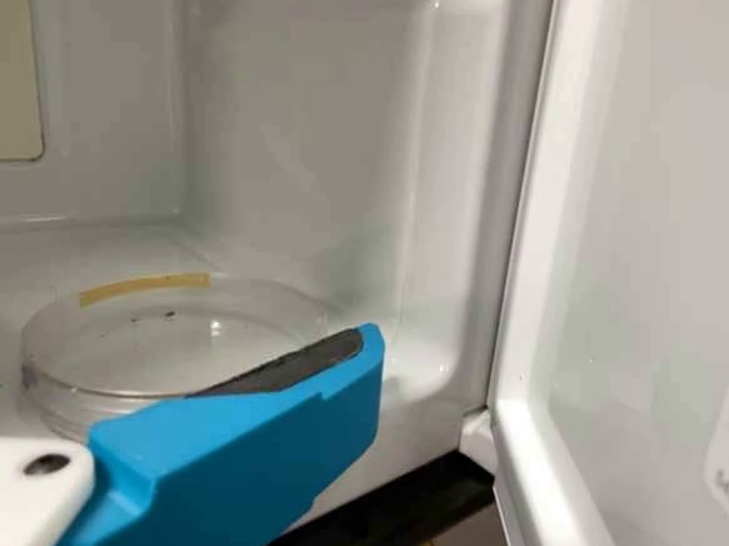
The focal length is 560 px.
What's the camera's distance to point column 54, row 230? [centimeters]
Approximately 32.9 cm.
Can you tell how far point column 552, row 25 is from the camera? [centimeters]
Approximately 14.5 cm.
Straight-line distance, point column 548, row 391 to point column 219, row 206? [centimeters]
Approximately 23.1 cm.
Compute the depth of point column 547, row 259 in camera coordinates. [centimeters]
Approximately 15.6 cm.
